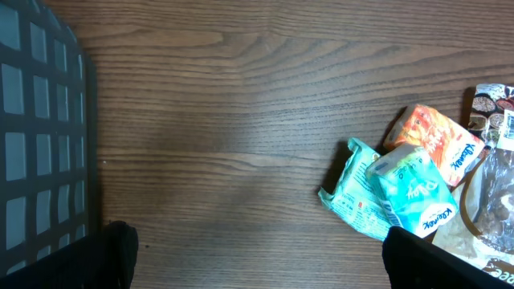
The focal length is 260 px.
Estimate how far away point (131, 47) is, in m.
0.262
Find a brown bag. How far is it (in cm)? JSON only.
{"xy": [494, 209], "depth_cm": 24.9}
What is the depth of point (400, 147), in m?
0.236
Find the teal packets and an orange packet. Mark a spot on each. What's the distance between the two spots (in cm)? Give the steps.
Teal packets: at (401, 193), depth ~ 22.1 cm
Orange packet: at (438, 137), depth ~ 25.1 cm
Gap in the image plane ~ 7.1 cm
Depth gap = 25.1 - 22.1 = 3.0 cm
Total distance = sqrt(gap in the image plane**2 + depth gap**2) = sqrt(7.1**2 + 3.0**2) = 7.7 cm
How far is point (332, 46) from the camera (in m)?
0.272
